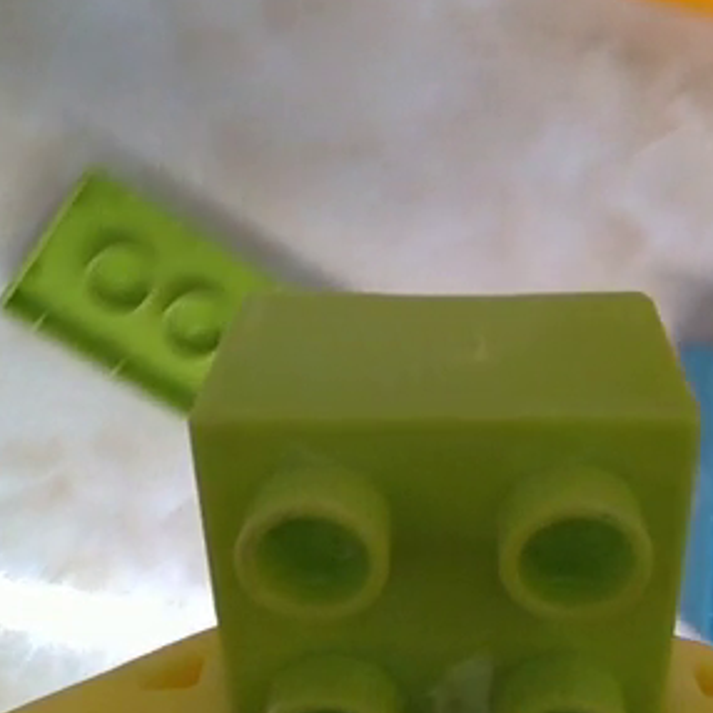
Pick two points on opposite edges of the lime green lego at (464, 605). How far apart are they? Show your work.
Real span ≈ 3.1 cm
Edge pixels: (218, 605), (674, 605)
Span in pixels = 674 - 218 = 456 px
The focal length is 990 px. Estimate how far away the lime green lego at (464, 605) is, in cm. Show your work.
Depth = focal length × real span / span in pixels = 990 × 3.1 / 456 = 6.7 cm
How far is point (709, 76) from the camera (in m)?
0.216
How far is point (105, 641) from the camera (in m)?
0.201
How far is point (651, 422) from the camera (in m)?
0.061
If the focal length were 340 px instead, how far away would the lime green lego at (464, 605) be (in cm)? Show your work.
Depth = focal length × real span / span in pixels = 340 × 3.1 / 456 = 2.3 cm
